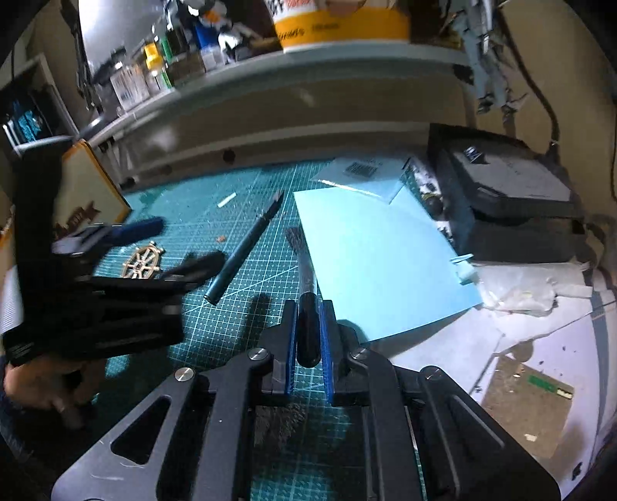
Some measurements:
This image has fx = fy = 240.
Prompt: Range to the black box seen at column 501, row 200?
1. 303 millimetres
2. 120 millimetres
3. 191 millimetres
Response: 2.

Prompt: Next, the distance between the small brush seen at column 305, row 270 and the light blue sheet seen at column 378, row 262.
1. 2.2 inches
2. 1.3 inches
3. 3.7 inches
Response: 1.

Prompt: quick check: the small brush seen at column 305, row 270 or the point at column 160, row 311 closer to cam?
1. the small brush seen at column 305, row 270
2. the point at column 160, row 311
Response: 2.

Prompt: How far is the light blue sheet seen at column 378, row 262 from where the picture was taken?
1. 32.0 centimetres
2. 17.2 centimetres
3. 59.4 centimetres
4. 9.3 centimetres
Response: 2.

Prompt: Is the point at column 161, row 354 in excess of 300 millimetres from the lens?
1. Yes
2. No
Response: 2.

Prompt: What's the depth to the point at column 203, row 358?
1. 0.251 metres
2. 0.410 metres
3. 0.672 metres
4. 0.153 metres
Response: 4.

